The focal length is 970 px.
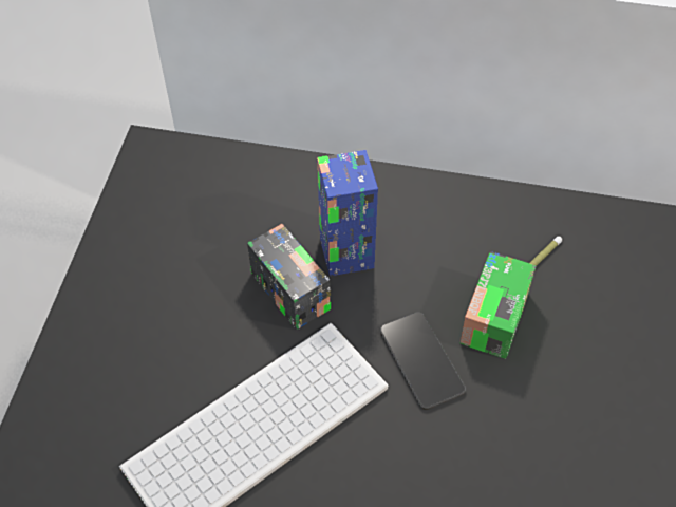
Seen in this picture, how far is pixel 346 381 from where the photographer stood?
1355 mm

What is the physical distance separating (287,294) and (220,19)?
57.5 cm

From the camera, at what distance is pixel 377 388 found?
1.353m

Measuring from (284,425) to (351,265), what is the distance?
277mm

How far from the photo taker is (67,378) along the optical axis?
4.526ft

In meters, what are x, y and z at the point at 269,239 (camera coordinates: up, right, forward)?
(0.021, -0.100, 1.419)

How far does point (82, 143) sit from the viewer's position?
8.051 feet

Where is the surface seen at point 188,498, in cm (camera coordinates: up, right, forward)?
(-31.8, -19.4, 125.9)

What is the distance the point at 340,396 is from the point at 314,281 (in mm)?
166

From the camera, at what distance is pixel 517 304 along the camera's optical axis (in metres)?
1.359

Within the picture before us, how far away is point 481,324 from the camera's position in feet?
4.421

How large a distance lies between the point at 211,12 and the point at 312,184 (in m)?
0.361

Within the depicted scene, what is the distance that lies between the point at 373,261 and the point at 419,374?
0.197 m

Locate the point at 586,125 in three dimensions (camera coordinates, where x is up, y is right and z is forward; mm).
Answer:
(227, 440, 1711)

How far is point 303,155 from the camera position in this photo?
5.308ft

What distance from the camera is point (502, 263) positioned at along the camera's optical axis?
1.399 meters

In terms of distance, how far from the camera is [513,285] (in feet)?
4.518

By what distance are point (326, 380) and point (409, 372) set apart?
0.387 feet
